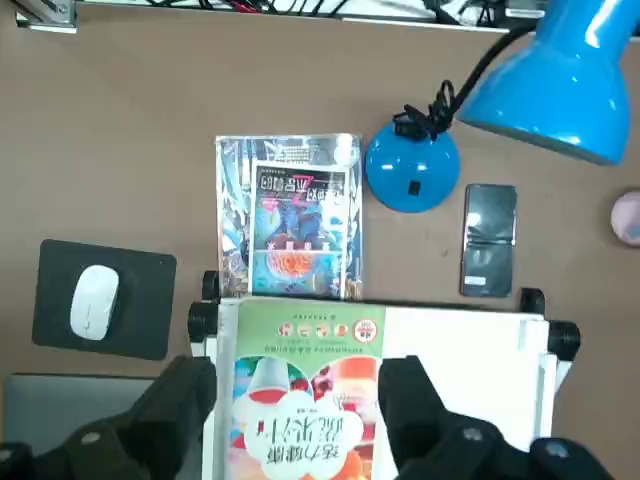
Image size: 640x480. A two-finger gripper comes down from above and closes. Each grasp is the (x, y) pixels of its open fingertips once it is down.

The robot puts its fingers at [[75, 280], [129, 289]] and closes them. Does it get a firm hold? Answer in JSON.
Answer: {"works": true}

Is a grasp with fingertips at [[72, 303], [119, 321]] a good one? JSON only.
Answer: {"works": true}

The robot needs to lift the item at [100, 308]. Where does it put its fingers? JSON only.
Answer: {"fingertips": [[69, 299], [127, 311]]}

